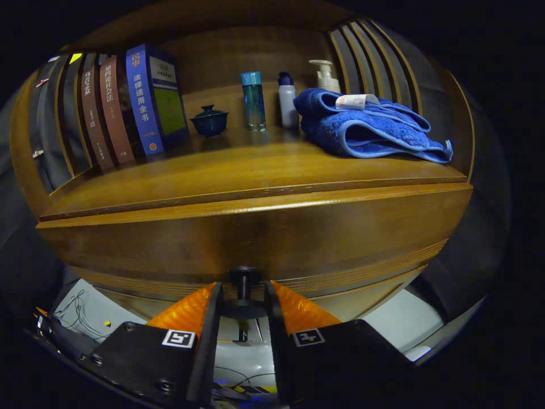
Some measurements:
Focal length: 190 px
> Which of these is closer to the viewer: the drawer at (252,238) or the bench at (241,170)?
The drawer.
> I'd like the distance from the camera to point (118,223). In inches, please.
3.5 inches.
> Please estimate how far point (357,125) lies from point (312,199). In inches, please.
3.9 inches.
> Which is closer: point (318,320), point (231,151)?
Point (318,320).
> Point (357,125) vs point (312,199): is the first one farther from the camera?
Yes.
> How far does the drawer at (252,238) sit from point (318,320) (inches)?
2.6 inches.
